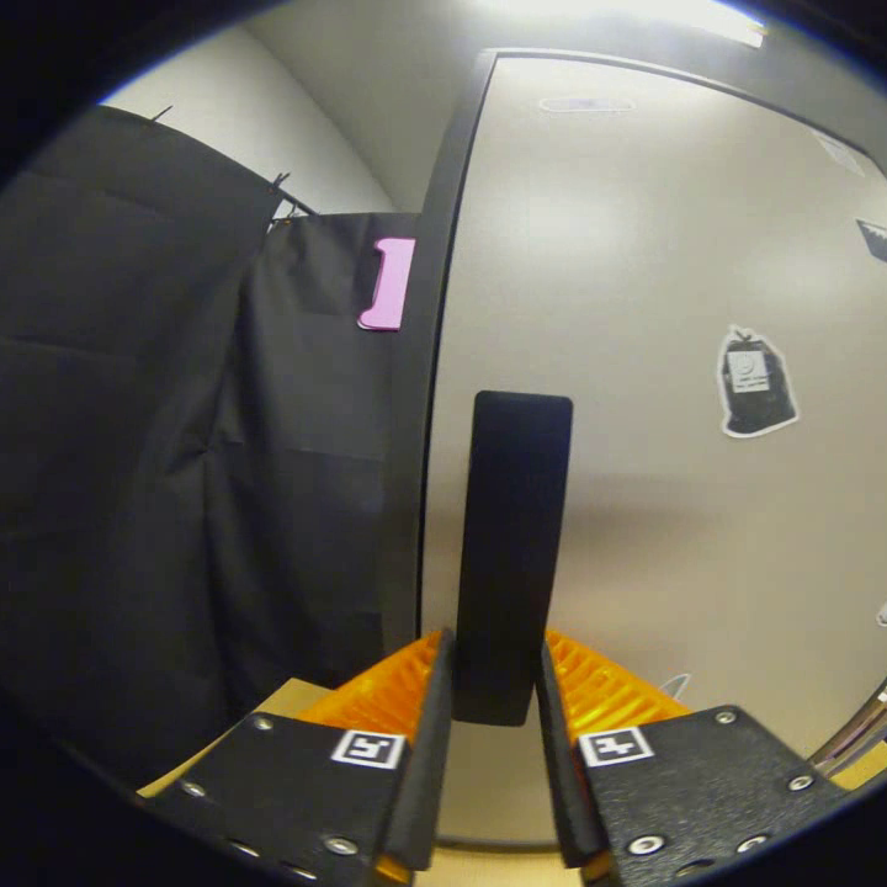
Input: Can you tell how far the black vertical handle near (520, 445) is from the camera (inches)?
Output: 4.6
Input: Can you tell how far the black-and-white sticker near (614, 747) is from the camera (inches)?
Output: 2.2
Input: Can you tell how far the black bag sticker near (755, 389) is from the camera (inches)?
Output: 5.2
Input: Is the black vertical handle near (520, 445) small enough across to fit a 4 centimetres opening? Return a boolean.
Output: true
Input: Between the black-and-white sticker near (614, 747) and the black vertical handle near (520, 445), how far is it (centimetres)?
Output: 9.3
